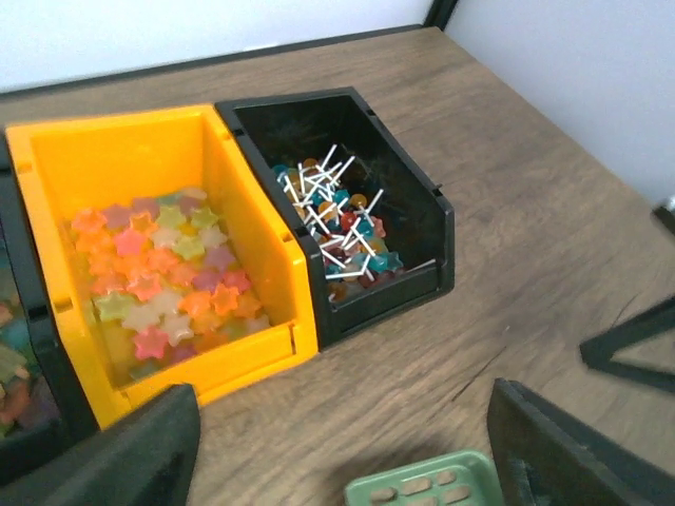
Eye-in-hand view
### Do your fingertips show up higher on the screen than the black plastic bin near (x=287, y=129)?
No

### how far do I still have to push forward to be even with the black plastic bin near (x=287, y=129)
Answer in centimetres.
About 27.2 centimetres

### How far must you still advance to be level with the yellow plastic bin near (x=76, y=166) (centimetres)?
About 18.4 centimetres

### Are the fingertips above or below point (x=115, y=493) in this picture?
Above

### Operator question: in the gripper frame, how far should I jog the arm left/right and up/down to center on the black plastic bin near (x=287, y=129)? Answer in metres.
0.044 metres to the left, then 0.025 metres up

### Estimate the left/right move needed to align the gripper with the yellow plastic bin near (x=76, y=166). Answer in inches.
6.5 inches to the left

